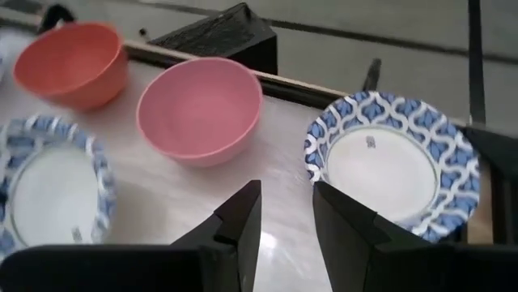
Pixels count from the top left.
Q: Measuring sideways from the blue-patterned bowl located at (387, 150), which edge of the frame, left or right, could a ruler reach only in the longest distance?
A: left
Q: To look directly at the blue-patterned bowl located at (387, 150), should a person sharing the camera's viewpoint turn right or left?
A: right
